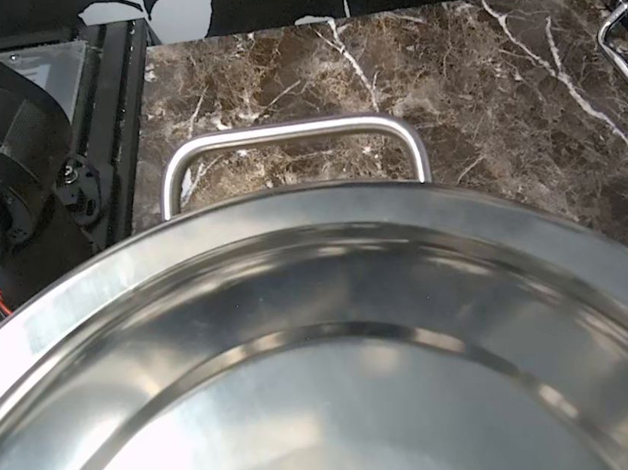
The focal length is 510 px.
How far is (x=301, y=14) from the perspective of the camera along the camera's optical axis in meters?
0.549

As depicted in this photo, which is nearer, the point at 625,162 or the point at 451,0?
the point at 625,162

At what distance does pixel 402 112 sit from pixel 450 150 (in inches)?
2.28

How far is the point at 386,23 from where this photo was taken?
1.707 feet

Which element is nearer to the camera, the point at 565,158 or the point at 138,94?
the point at 565,158

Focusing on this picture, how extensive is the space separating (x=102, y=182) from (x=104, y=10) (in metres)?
0.215

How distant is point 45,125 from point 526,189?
12.48 inches

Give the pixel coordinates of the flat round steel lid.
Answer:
(400, 376)

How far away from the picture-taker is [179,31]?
0.549 meters

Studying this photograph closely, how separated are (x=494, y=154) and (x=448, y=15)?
0.190 m

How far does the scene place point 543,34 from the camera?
48.6 cm

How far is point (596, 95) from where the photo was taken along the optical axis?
43.1 cm

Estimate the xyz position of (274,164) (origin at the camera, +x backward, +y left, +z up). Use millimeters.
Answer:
(-409, 30, 51)

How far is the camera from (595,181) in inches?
14.79

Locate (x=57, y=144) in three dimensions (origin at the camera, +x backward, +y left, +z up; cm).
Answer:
(-25.8, 12.6, 4.1)

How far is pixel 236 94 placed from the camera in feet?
1.550

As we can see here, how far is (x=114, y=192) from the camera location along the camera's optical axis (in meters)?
0.406
